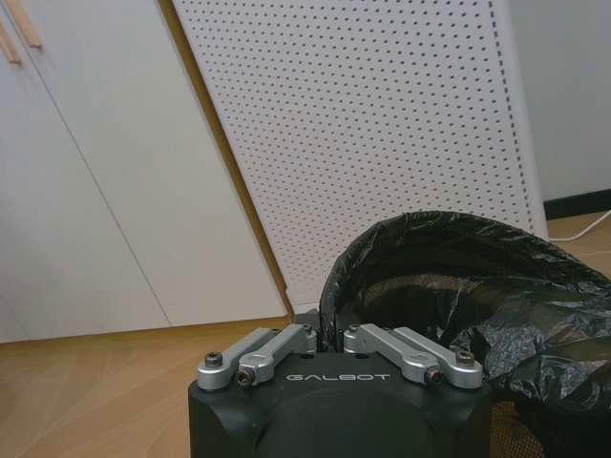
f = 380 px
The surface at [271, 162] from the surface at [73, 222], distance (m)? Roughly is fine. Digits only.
0.69
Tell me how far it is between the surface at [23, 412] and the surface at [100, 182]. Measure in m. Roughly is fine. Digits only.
0.75
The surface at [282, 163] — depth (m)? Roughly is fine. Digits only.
0.78
